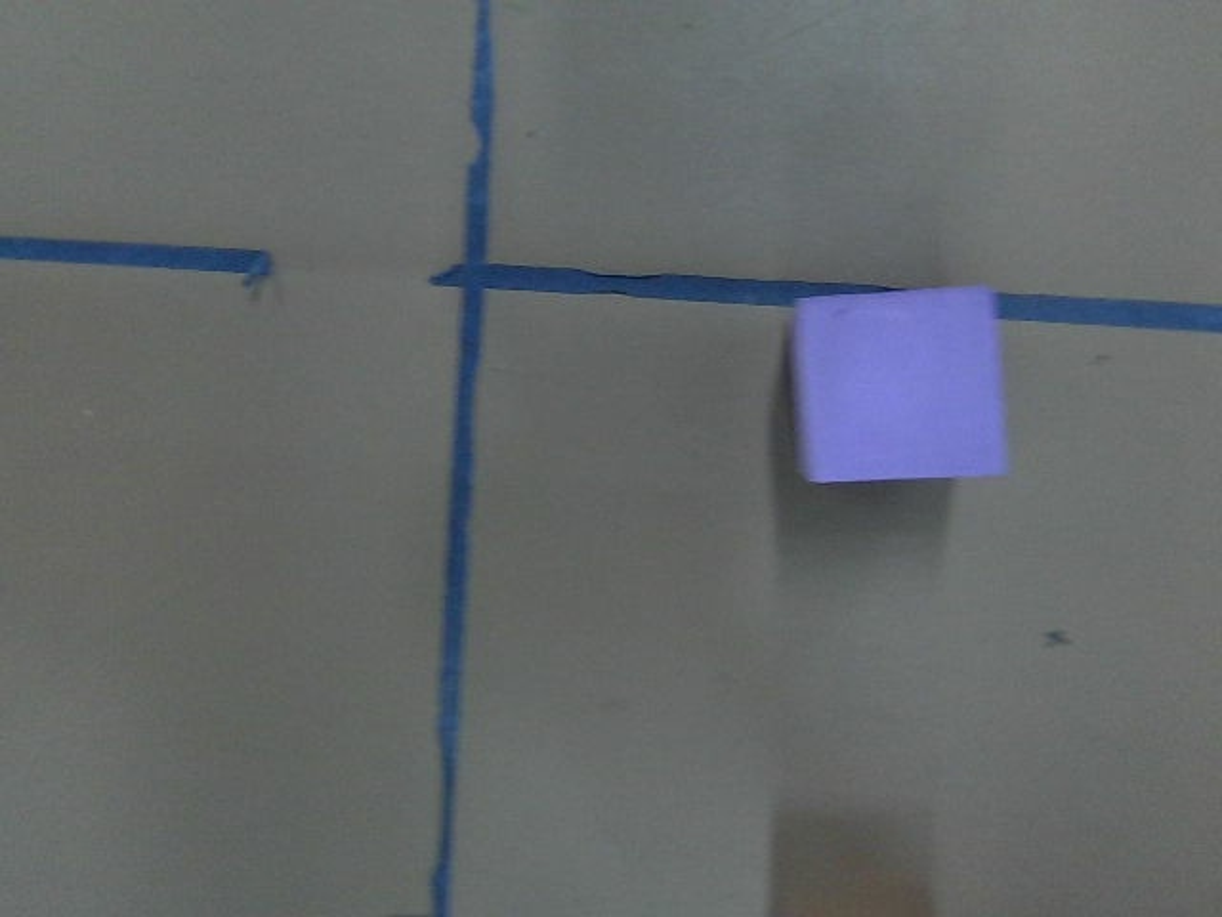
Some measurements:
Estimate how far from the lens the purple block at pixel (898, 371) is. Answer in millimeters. Roughly 282 mm from the viewpoint.
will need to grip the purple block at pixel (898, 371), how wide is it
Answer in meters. That'd be about 0.063 m.
